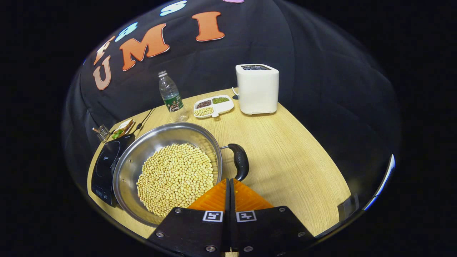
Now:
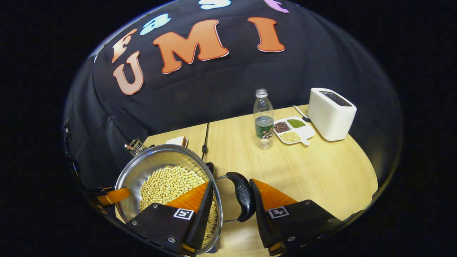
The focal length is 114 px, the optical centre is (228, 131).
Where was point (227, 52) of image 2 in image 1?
[168, 47]
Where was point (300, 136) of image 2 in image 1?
[213, 111]
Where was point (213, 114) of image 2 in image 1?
[160, 100]
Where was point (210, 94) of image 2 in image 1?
[156, 83]
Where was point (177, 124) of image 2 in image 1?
[134, 111]
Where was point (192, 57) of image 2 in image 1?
[143, 56]
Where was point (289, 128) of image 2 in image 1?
[209, 105]
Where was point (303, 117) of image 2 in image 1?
[235, 95]
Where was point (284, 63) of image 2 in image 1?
[222, 48]
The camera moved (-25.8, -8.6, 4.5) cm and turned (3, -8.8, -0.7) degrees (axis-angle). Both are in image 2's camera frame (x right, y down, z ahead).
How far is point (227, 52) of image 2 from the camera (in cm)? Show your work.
In image 1: (168, 47)
Lens distortion: too large to triangulate
Depth ≈ 43.3 cm
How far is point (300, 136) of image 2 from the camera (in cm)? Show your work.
In image 1: (213, 111)
Lens distortion: too large to triangulate
Depth ≈ 37.0 cm
